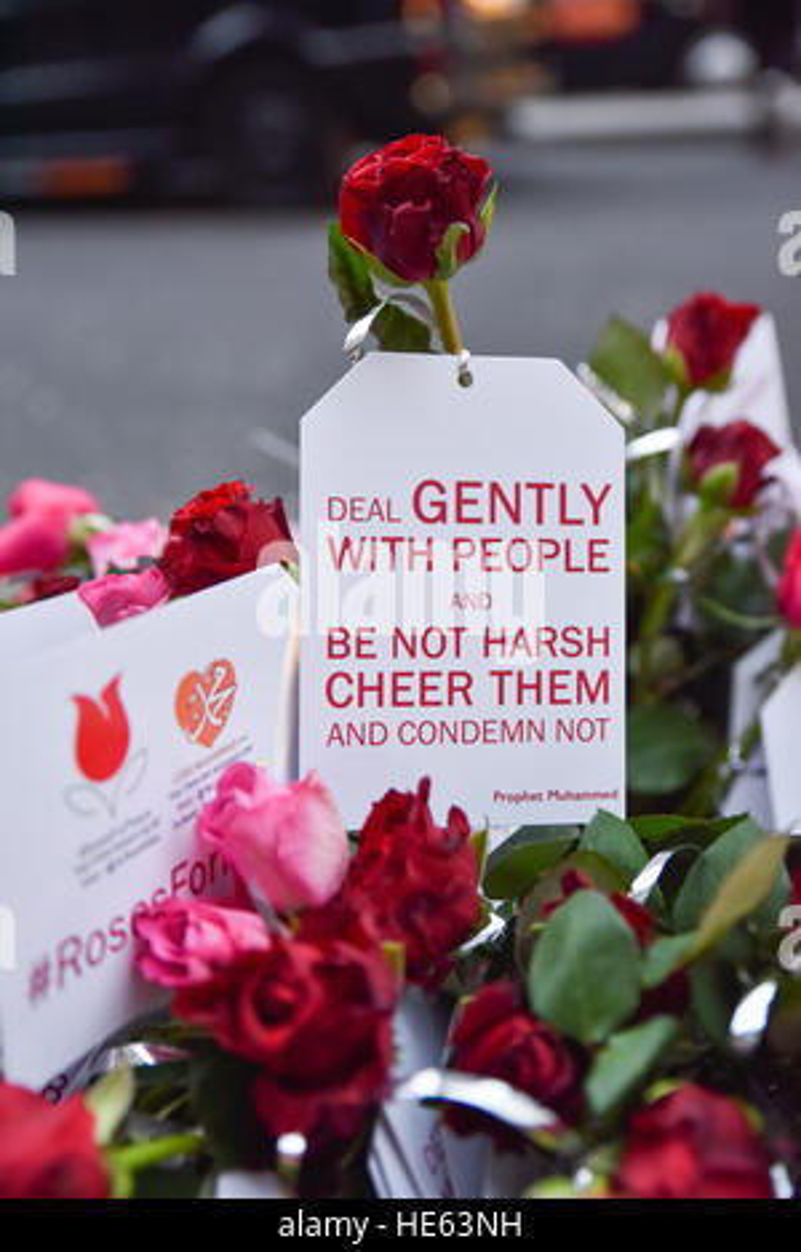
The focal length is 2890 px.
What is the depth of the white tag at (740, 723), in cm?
82.8
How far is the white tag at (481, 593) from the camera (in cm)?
70.1
